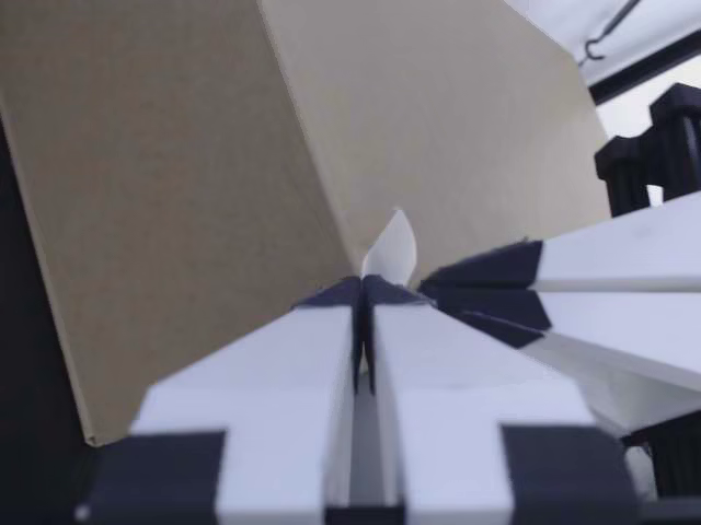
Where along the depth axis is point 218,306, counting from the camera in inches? 7.9 inches
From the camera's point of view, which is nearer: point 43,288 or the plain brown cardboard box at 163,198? the plain brown cardboard box at 163,198
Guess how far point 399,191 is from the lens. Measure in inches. 8.3 inches
